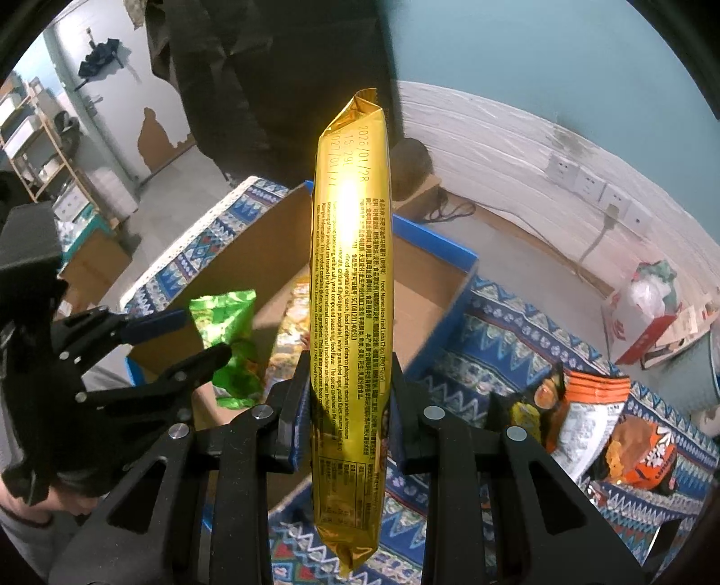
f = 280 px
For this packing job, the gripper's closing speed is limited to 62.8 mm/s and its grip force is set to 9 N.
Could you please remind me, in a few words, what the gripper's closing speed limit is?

It is 62.8 mm/s.

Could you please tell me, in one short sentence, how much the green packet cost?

I'm sorry, but I can't tell the packet's price from this photo.

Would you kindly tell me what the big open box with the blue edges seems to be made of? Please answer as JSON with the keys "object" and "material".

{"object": "open box with blue edges", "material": "cardboard"}

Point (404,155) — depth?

~77.3 centimetres

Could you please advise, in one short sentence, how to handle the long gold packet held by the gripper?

Please hold it with a gentle, steady grip so that the wrapper and its contents aren't crushed.

